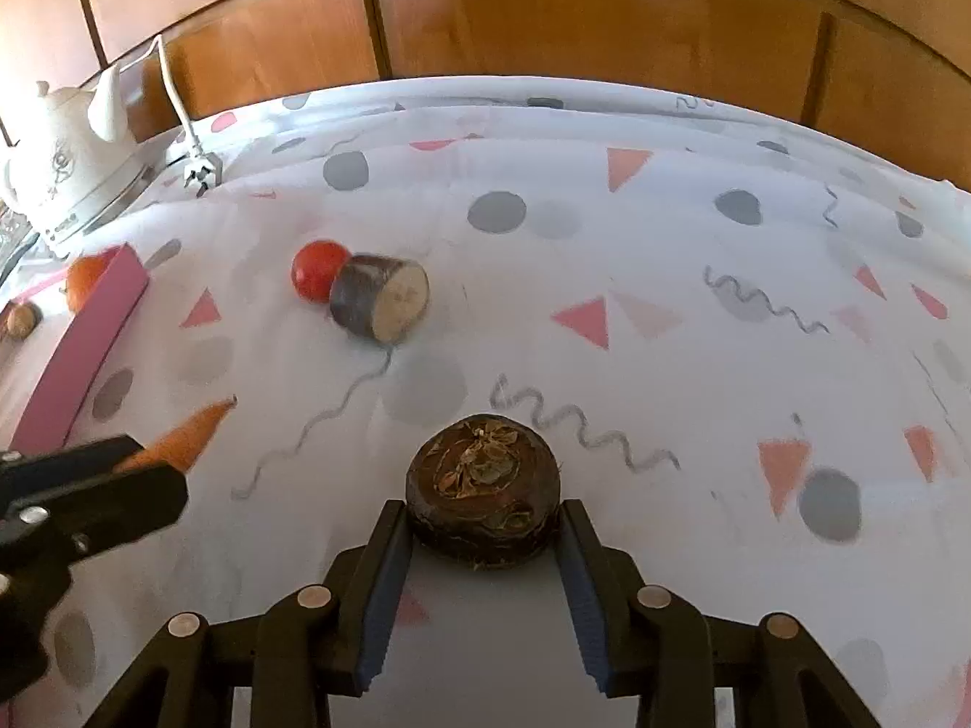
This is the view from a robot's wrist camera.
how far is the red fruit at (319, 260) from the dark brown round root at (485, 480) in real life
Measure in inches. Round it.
The distance from the dark brown round root at (485, 480) to the red fruit at (319, 260) is 5in.
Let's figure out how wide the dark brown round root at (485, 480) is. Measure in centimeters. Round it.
A grasp on the dark brown round root at (485, 480) requires a jaw opening of about 4cm.
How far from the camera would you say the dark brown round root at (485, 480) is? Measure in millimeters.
From where the picture was taken, the dark brown round root at (485, 480) is about 109mm away.
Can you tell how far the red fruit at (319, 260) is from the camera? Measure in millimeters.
From where the picture was taken, the red fruit at (319, 260) is about 176mm away.
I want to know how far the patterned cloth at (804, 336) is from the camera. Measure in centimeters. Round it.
The camera is separated from the patterned cloth at (804, 336) by 16cm.
